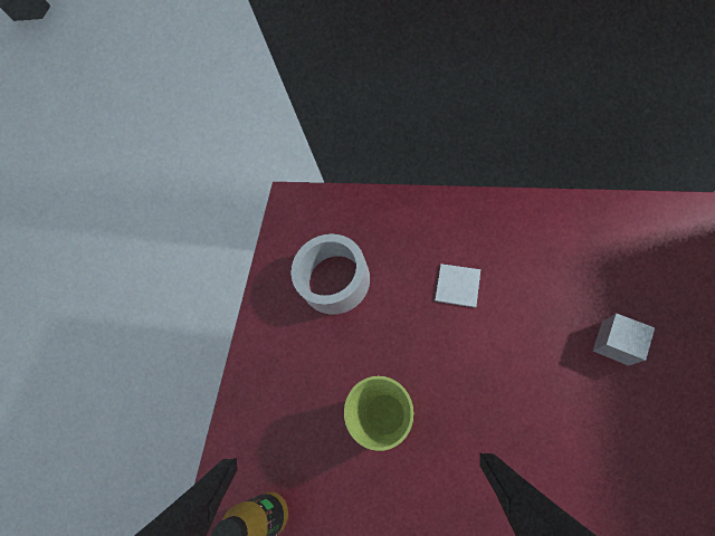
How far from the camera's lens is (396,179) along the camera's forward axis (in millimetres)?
887

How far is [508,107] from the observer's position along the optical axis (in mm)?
651

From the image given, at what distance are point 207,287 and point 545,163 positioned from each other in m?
1.199

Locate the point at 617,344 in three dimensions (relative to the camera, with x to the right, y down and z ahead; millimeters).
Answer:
(283, 83, 420)

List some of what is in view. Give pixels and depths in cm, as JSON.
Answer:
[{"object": "tile", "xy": [458, 285], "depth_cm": 50.9}, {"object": "block", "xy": [623, 340], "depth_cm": 42.1}, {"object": "cup", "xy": [379, 413], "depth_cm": 46.6}, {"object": "bottle", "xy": [255, 517], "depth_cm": 37.7}]

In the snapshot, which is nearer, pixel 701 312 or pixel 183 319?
pixel 701 312

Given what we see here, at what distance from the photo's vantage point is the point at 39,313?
1536 millimetres

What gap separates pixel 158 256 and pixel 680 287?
5.277 ft

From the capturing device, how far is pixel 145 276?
1519mm

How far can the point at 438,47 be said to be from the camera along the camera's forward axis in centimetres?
56.6

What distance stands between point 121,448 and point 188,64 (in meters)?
1.780

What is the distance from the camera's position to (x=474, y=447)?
0.439 m

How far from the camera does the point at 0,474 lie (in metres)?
1.311

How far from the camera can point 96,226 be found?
5.444 feet

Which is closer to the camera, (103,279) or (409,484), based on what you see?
(409,484)

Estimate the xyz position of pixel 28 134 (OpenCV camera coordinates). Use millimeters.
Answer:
(-1676, -680, 1966)

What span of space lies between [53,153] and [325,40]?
1948 mm

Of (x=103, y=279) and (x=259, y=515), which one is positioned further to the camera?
(x=103, y=279)
